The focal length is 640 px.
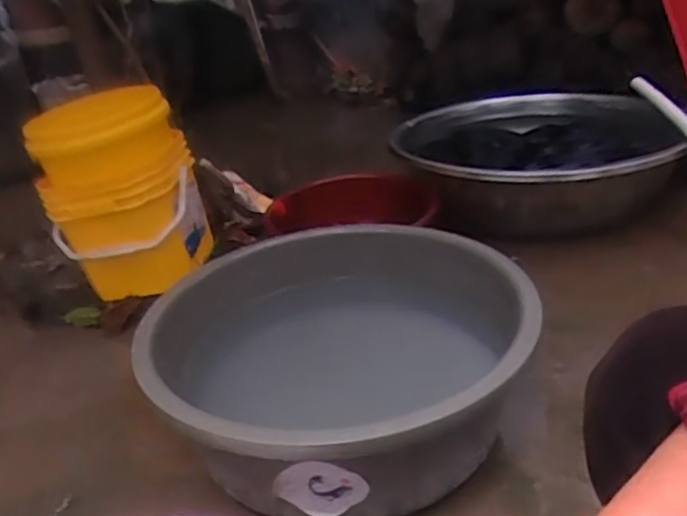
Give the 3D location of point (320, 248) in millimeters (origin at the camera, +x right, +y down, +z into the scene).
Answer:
(-38, -16, 1027)

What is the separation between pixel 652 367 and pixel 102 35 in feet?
4.49

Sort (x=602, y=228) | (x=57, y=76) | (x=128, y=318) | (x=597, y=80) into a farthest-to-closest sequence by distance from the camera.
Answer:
1. (x=57, y=76)
2. (x=597, y=80)
3. (x=602, y=228)
4. (x=128, y=318)

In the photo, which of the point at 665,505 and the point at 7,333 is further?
the point at 7,333

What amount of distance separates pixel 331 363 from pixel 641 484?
0.71 m

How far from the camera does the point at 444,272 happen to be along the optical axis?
0.97m

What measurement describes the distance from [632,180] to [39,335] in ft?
3.80

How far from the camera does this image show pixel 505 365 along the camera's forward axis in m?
0.67

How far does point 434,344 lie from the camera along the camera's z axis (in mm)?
954

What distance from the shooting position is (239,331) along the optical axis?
0.98 meters

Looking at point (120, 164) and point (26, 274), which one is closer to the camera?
point (120, 164)

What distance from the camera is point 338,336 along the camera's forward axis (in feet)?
3.25

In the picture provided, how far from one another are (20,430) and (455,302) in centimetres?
68.4

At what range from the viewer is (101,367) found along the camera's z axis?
109.0 centimetres

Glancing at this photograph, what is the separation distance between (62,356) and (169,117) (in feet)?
1.58

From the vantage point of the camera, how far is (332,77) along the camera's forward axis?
255.1 cm

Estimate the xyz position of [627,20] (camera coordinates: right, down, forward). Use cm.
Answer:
(62.3, -52.3, 144.5)

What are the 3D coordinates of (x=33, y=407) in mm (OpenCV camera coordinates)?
(-497, 240, 996)

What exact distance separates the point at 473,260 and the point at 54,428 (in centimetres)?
67.3

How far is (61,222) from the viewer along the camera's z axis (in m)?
1.12

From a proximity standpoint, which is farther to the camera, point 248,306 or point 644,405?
point 248,306

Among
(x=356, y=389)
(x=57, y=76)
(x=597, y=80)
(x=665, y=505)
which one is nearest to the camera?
(x=665, y=505)

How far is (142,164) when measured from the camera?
107.7cm
